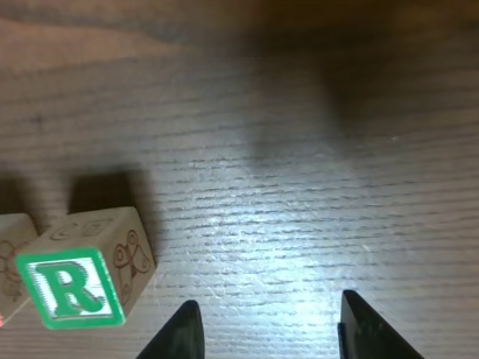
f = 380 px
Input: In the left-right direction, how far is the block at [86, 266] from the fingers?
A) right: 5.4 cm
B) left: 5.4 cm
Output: B
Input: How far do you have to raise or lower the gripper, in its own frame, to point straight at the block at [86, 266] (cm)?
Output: Up: 0.1 cm.
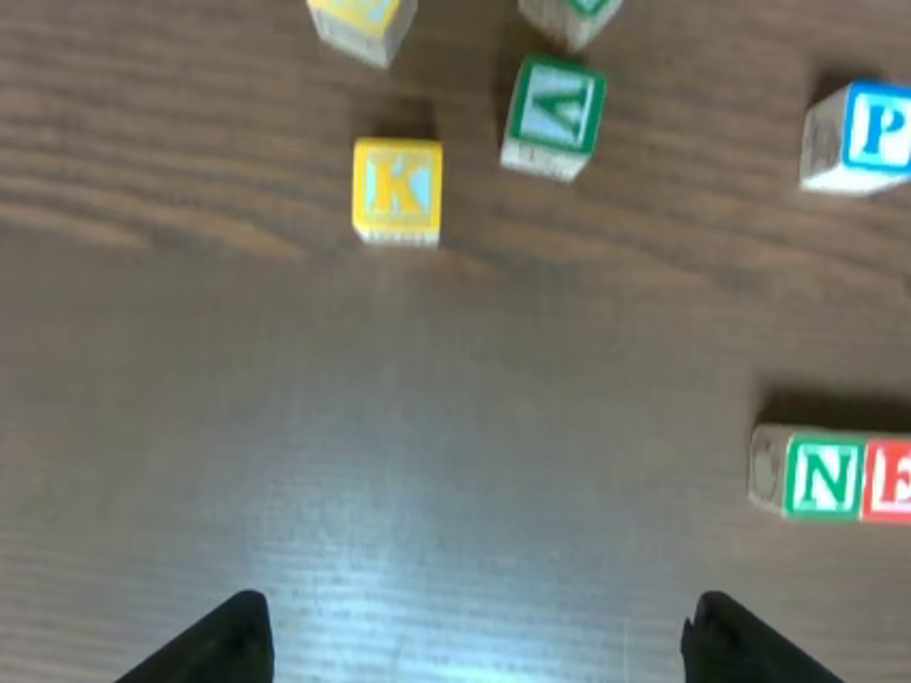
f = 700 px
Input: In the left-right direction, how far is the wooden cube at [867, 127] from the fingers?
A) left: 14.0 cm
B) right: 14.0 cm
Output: B
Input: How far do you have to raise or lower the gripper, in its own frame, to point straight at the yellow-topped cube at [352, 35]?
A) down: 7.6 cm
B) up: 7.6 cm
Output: B
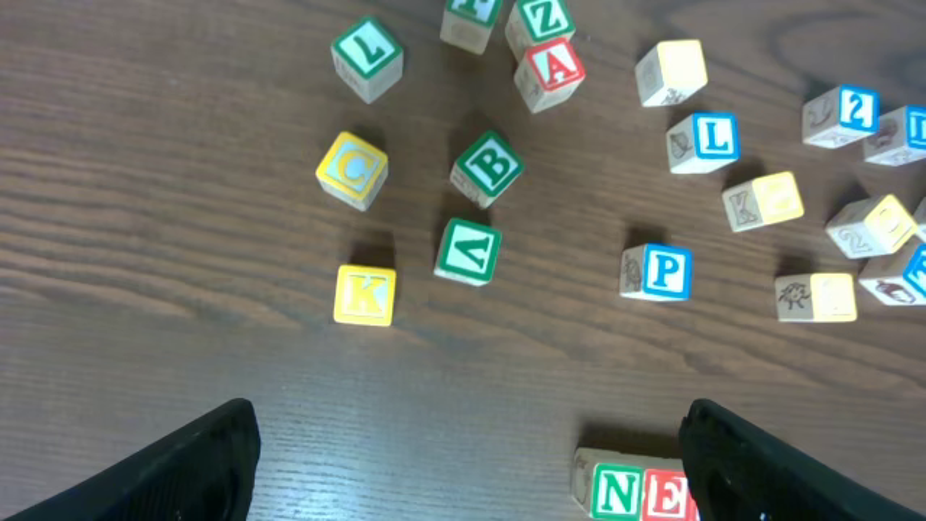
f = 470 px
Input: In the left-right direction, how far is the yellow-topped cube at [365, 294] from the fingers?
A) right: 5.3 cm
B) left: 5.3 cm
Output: B
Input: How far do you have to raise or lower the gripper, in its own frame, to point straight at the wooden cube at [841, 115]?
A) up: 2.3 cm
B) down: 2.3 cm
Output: A
